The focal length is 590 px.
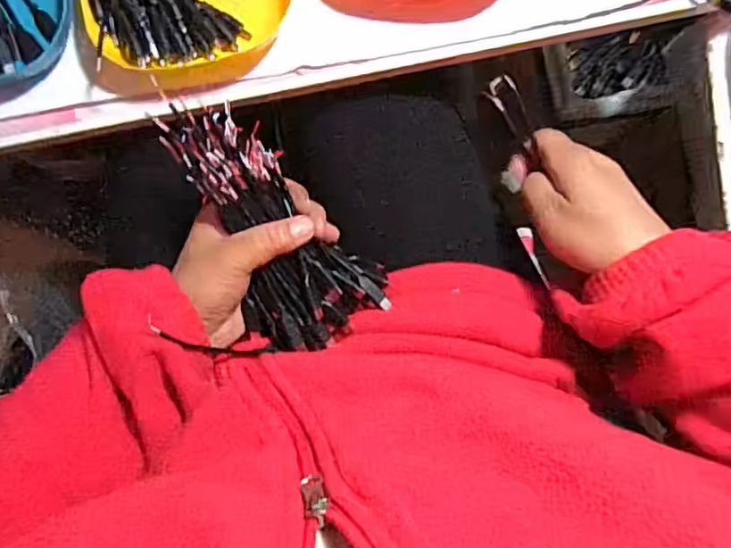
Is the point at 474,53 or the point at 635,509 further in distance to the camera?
the point at 474,53

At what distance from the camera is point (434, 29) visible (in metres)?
0.39

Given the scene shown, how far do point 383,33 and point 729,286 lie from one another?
0.814 ft

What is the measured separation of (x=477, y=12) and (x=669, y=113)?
35.0 cm

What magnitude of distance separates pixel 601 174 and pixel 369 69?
0.517 ft

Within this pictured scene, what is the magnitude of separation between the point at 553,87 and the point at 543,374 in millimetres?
424

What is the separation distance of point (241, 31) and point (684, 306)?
0.31 meters

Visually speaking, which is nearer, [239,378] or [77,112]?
[239,378]

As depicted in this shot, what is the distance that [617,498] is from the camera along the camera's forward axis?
24.0 cm

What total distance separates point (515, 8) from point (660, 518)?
300 mm

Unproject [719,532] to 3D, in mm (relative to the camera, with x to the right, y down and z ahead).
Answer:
(119, 88, 219)

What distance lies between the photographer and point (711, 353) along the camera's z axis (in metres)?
0.32

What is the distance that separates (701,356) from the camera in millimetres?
320

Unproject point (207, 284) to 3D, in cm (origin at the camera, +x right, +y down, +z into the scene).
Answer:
(-10.1, 0.6, 35.9)

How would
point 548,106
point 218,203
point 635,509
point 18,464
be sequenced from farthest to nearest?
1. point 548,106
2. point 218,203
3. point 18,464
4. point 635,509

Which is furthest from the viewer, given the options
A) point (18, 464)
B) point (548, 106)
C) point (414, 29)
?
point (548, 106)

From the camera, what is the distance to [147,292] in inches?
13.12

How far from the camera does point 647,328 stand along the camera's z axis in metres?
0.33

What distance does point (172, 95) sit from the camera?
0.38m

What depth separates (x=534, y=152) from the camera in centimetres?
41.2

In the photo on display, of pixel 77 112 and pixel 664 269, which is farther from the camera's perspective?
pixel 77 112

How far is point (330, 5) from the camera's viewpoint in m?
0.39

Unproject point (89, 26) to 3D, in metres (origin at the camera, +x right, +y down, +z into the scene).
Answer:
(-0.181, -0.161, 0.360)
